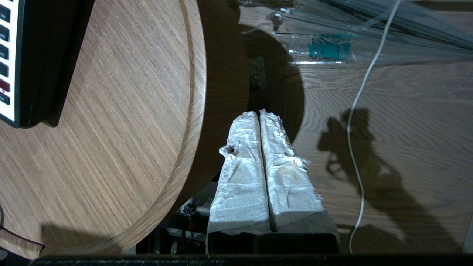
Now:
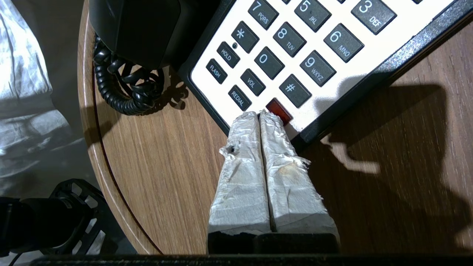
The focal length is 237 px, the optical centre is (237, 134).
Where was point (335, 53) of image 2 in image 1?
[1, 38]
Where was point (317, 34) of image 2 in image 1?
out of view
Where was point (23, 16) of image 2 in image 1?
out of view
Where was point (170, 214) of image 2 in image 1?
[14, 200]
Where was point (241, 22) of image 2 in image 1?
out of view
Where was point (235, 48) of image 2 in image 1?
out of view
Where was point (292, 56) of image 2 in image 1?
out of view
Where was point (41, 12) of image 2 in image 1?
out of view
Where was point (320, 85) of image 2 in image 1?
[6, 58]
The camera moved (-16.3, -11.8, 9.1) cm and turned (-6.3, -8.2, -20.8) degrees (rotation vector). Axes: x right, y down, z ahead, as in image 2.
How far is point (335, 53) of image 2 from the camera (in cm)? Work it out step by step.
In image 1: (1, 38)
Lens distortion: small
With the camera's turn undone = (1, 38) rotated by (6.3, 8.2, 20.8) degrees = (96, -51)
Parallax in x = 96 − 335 = -239 px
Pixels from centre = 96 − 237 = -141 px
Depth = (focal length × move right − pixels from centre × move ahead) ÷ parallax = (237 × (-16.3) − (-141) × 9.1) ÷ (-239) = (-3863.1 − (-1283.1)) ÷ (-239) = -2580 ÷ (-239) = 10.8 cm
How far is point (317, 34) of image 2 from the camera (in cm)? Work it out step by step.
In image 1: out of view, so can't triangulate
Estimated depth ≈ 10.8 cm
